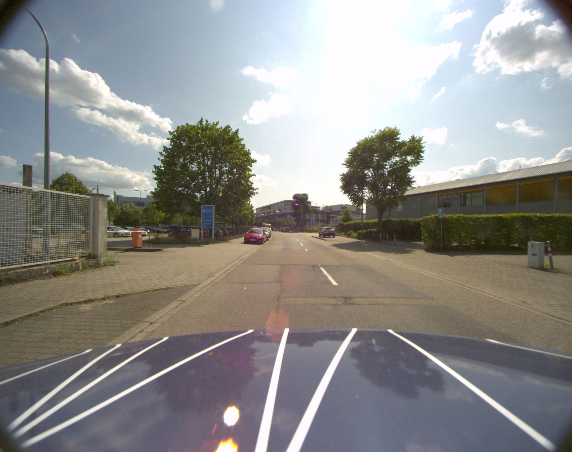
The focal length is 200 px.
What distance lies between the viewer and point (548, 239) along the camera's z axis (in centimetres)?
1202

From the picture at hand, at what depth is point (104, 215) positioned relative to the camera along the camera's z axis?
6.67 meters

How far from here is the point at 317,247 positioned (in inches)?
738

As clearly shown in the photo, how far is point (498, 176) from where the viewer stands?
27419 millimetres

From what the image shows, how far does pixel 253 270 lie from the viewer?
25.6ft

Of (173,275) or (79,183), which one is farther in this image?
(79,183)

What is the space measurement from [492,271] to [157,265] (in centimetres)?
1339

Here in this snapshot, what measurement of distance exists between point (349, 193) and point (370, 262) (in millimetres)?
13697

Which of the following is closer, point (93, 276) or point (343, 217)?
point (93, 276)

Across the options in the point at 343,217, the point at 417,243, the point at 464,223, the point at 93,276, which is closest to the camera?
the point at 93,276

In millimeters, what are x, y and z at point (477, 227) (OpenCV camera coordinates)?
(11553, -62, 12184)

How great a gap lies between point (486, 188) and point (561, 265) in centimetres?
2217

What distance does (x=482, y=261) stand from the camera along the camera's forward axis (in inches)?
400

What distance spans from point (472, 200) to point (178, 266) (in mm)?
35429

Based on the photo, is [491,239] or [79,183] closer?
[491,239]

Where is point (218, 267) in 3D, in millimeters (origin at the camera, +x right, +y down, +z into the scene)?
(-2778, 1604, 8172)

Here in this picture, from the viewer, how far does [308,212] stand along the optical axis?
68.4 m

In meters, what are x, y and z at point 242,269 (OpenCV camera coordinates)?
(-1.78, 1.64, 7.97)

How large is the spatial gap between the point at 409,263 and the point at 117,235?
47.9 ft

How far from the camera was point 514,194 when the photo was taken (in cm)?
2346

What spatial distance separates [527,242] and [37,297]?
21457 mm

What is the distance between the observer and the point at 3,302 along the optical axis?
13.1 feet

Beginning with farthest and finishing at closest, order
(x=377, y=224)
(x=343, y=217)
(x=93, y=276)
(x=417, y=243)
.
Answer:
(x=343, y=217) > (x=377, y=224) > (x=417, y=243) > (x=93, y=276)
